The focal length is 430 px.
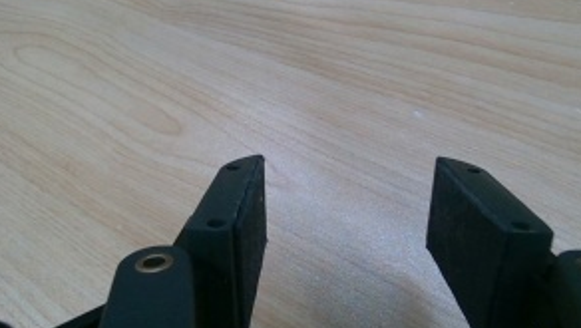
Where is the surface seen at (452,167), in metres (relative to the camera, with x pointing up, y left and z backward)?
(-0.001, -0.035, -0.091)

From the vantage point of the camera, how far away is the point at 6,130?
6.85 inches

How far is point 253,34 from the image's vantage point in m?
0.190

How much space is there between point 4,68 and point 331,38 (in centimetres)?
14.4

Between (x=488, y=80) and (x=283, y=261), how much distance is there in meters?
0.101

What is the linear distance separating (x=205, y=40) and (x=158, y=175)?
0.071m

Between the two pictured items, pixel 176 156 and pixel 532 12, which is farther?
pixel 532 12

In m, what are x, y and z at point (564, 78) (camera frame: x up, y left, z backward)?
(0.032, -0.101, -0.154)

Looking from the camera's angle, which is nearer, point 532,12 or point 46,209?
point 46,209

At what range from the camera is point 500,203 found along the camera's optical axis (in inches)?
2.97

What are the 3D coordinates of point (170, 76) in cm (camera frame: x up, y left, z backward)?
(3.6, 4.9, -18.1)

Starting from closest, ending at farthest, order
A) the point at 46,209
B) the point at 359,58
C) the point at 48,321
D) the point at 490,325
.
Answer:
the point at 490,325 → the point at 48,321 → the point at 46,209 → the point at 359,58

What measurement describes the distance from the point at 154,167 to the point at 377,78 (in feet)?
0.290

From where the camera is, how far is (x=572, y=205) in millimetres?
125

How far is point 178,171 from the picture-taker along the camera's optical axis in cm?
15.2

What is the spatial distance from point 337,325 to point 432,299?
27 mm

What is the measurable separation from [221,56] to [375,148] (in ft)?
0.260

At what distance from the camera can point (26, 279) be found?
0.134m

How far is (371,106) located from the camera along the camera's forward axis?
6.22 inches

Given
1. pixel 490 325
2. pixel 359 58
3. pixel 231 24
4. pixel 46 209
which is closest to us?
pixel 490 325

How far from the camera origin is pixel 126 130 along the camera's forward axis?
16.6cm

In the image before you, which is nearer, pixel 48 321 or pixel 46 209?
pixel 48 321

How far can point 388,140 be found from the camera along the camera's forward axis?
14.8 cm
